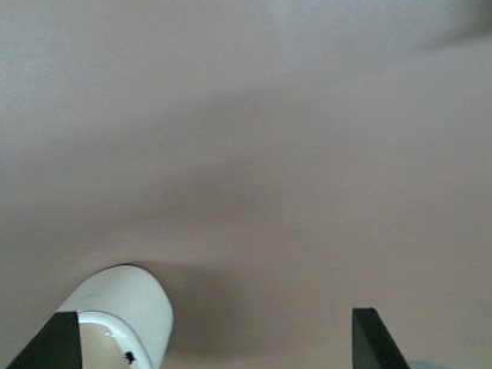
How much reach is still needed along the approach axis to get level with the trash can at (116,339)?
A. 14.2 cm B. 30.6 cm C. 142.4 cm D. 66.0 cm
B
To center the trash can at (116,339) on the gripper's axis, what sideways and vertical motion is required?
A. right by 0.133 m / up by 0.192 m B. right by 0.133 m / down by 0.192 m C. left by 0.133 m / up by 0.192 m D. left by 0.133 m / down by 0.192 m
D
